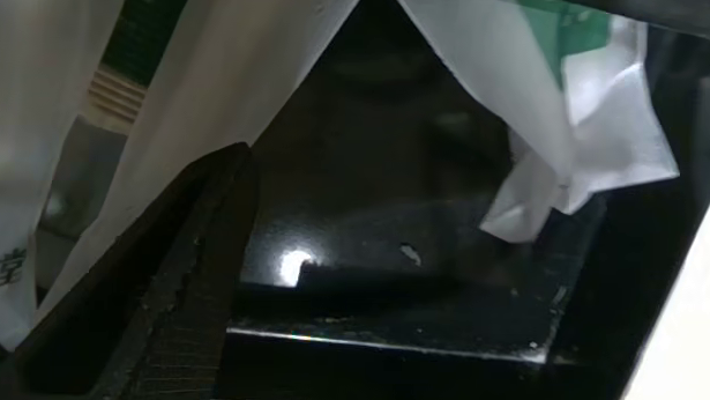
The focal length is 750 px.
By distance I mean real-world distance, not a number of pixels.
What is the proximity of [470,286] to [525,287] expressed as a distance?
17 millimetres

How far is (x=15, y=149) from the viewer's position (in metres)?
0.167

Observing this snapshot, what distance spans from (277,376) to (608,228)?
0.330 ft

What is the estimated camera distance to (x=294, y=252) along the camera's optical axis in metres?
0.212

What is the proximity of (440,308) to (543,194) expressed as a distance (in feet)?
0.178

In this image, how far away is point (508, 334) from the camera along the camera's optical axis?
226 millimetres

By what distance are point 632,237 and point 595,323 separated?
0.031 metres

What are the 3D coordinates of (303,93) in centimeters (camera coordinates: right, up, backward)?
(-1.3, 2.7, -19.4)

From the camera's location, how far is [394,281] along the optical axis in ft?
0.712

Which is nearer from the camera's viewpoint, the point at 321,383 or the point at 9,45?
the point at 9,45

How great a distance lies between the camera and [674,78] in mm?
177

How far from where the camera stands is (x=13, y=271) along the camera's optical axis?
17.4 centimetres

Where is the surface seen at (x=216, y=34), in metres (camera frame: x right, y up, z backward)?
(-0.030, 0.037, -0.175)

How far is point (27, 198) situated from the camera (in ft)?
0.559

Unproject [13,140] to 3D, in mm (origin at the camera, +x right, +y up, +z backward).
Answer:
(-70, 12, -166)

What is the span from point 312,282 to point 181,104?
0.062 m

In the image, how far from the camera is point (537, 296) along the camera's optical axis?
0.223 meters

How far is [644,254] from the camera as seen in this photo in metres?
0.192

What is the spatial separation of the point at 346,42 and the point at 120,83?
0.054 metres
